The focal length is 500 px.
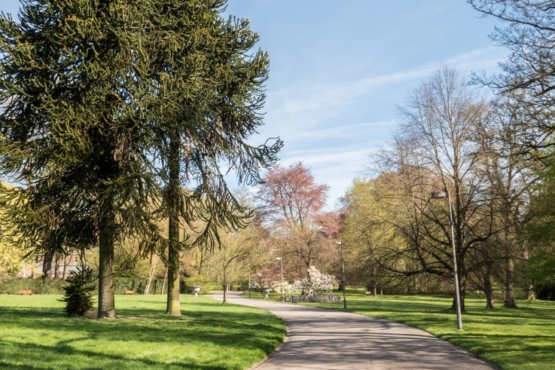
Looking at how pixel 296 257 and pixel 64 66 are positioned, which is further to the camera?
pixel 296 257

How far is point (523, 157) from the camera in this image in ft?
38.2

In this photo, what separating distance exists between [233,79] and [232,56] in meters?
1.30

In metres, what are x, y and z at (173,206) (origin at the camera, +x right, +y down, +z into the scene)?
(-3.46, 0.72, 16.21)

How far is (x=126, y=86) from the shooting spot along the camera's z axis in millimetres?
14884

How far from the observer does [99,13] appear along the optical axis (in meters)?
15.3

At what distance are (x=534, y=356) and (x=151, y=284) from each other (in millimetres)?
49168

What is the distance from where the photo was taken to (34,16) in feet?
50.0

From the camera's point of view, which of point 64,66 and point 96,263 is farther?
point 96,263

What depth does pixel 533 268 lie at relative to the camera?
88.9 ft

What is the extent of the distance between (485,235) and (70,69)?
24047 millimetres

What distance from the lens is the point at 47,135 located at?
1492 centimetres

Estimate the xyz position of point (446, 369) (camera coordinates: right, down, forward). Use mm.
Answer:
(3167, 3503, 9962)

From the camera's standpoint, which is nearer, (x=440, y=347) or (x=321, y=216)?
(x=440, y=347)

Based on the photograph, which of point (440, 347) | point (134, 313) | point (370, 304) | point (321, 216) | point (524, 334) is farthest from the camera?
point (321, 216)

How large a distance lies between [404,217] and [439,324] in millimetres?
12810

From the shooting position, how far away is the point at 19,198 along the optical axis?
1492cm

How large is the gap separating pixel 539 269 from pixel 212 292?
42279 millimetres

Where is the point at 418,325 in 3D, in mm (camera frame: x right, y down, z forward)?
(5294, 5357, 19935)

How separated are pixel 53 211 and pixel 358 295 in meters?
41.2

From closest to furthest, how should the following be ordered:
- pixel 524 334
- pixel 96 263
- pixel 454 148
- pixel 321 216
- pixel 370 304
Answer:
pixel 524 334, pixel 454 148, pixel 370 304, pixel 96 263, pixel 321 216

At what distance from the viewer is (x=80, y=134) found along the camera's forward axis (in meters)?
14.0

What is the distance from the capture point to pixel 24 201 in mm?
15143
